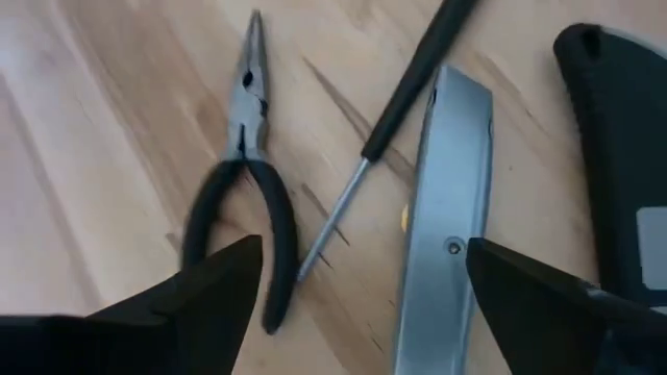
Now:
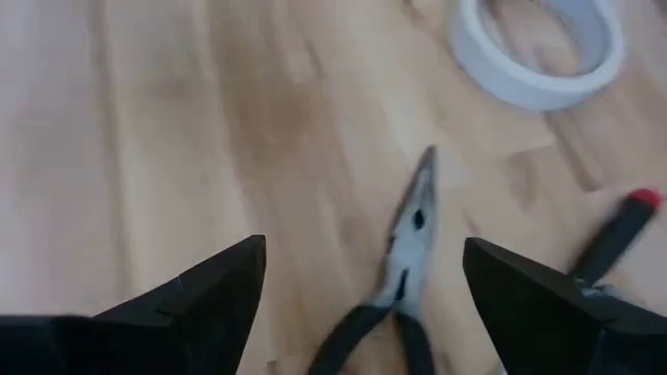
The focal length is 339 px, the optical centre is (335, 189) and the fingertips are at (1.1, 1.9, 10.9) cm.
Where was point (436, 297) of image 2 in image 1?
[281, 138]
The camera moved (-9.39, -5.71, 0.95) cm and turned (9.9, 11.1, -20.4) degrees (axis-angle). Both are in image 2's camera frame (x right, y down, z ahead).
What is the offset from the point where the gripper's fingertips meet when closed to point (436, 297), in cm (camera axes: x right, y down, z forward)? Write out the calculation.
Same point in image 1: (281, 138)
Lens distortion: small
Without the rotation = (281, 138) rotated by (-9.9, -11.1, 20.4) degrees = (225, 167)
Disparity in x = 225 - 436 = -211 px
Pixels from centre = 225 - 335 = -110 px
Depth = (focal length × move right - pixels from centre × move ahead) / disparity = (339 × (-9.39) - (-110) × 0.95) / (-211) = (-3183.21 - (-104.5)) / (-211) = -3078.71 / (-211) = 14.6 cm
Right of the camera = (x - centre x) × depth / focal length = (436 - 335) × 14.6 / 339 = 4.3 cm
Down from the camera = (y - centre y) × depth / focal length = (297 - 189) × 14.6 / 339 = 4.7 cm
Offset = (right, down, depth) - fingertips = (4.3, 4.7, 14.6) - (1.1, 1.9, 10.9) = (3.2, 2.8, 3.7) cm
Between the fingers? no
